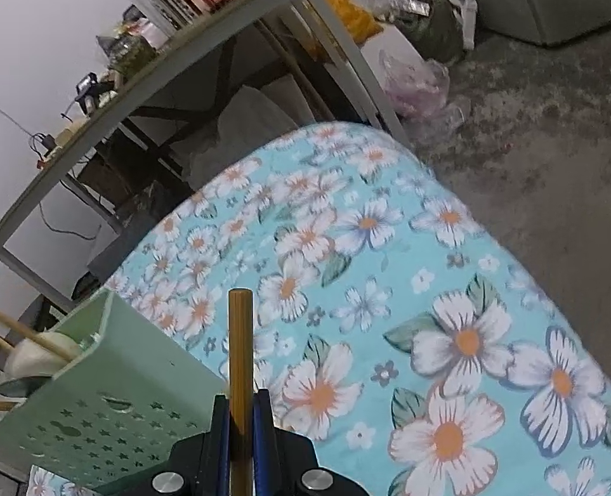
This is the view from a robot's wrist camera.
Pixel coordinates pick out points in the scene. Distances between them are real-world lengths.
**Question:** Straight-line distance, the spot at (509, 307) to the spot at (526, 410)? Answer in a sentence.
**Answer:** The spot at (509, 307) and the spot at (526, 410) sit about 0.067m from each other.

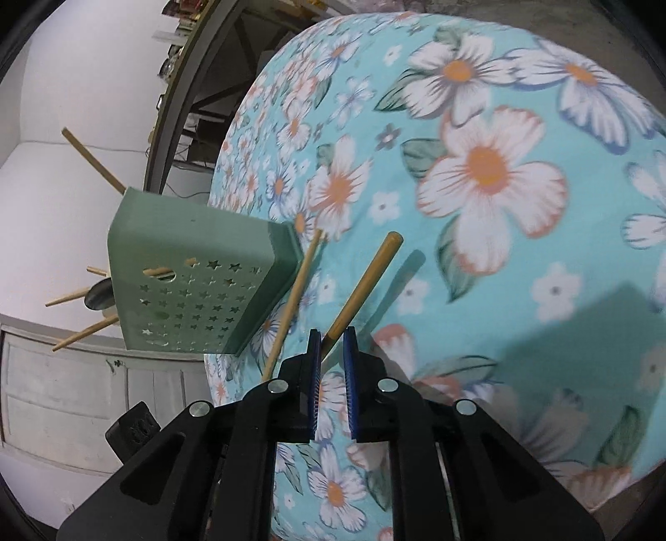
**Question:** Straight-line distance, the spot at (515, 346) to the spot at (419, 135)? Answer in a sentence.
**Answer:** The spot at (515, 346) and the spot at (419, 135) sit about 0.102m from each other.

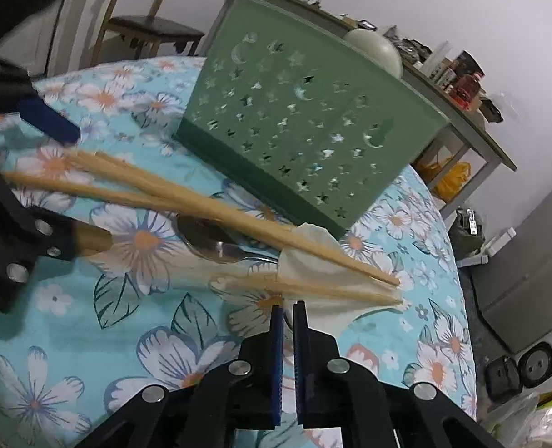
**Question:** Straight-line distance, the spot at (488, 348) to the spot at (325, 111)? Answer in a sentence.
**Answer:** The spot at (488, 348) and the spot at (325, 111) sit about 1.894m from each other.

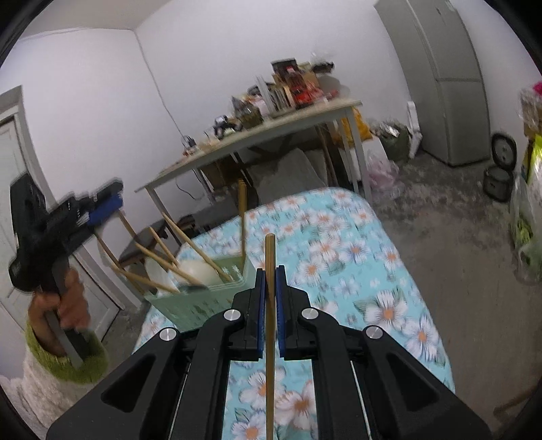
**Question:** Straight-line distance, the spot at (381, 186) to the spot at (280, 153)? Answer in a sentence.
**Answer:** The spot at (381, 186) and the spot at (280, 153) sit about 0.862m from each other.

